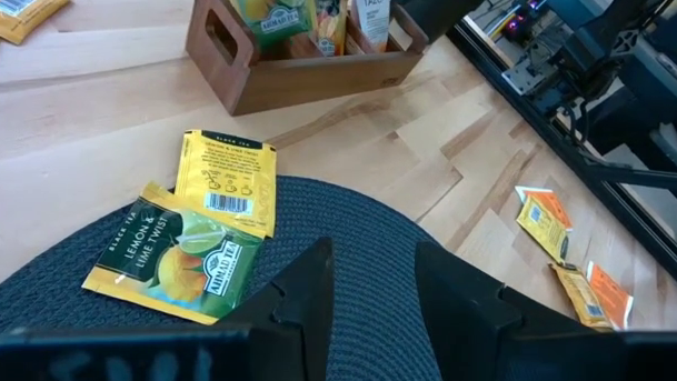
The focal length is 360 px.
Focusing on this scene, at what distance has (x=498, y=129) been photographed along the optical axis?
20.61 inches

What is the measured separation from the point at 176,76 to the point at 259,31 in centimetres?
7.4

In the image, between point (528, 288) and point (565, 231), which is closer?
point (528, 288)

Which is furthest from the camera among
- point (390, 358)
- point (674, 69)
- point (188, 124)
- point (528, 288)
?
point (674, 69)

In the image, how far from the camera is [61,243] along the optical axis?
18.3cm

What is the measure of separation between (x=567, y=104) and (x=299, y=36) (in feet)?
1.578

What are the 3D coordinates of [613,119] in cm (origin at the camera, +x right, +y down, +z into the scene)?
(64.9, -16.8, 82.8)

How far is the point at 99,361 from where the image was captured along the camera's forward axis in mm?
36

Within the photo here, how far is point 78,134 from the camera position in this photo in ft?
0.720

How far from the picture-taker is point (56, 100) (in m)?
0.224

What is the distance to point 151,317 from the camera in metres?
0.184

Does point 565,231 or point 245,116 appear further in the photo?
point 565,231

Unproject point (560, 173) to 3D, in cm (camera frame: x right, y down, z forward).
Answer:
(34.8, -2.6, 55.2)

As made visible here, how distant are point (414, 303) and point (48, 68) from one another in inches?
11.69

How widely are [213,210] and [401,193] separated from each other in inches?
6.99

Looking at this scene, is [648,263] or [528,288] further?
[648,263]

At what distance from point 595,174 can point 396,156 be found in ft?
1.344

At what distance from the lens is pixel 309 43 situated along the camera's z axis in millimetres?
318

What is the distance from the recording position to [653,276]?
521mm

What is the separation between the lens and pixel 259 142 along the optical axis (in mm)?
272

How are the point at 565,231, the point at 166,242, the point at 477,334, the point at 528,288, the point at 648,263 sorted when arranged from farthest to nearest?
the point at 648,263 > the point at 565,231 > the point at 528,288 > the point at 166,242 > the point at 477,334

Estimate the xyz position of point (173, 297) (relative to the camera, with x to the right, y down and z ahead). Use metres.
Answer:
(-0.087, 0.057, 0.192)

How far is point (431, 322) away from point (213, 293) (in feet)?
0.481
